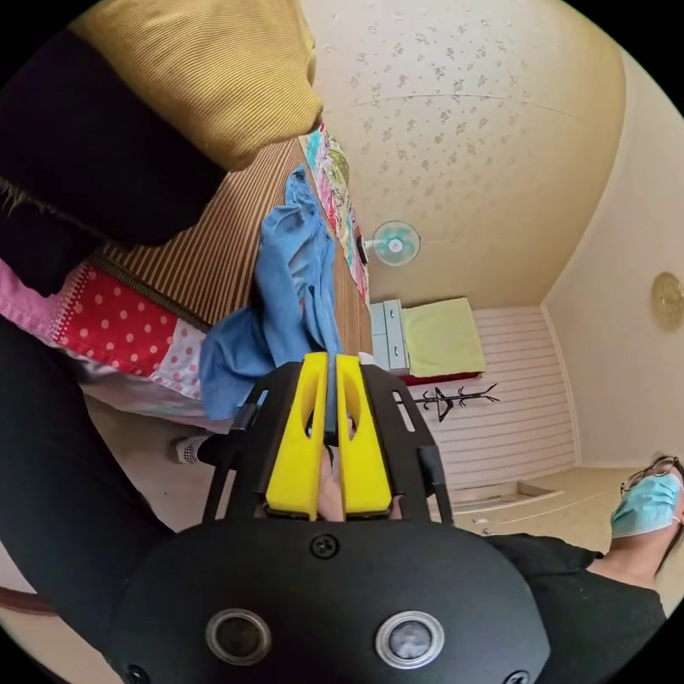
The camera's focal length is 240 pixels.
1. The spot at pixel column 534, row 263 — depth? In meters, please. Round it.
2.55 meters.
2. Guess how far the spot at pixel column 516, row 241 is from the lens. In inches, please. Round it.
91 inches.
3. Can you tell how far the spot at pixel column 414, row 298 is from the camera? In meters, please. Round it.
3.49 meters.
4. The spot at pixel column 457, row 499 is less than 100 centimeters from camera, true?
No.
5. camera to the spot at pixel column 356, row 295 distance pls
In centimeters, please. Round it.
170 centimeters.
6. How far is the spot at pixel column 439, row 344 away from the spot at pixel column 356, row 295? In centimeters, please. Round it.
198 centimeters.
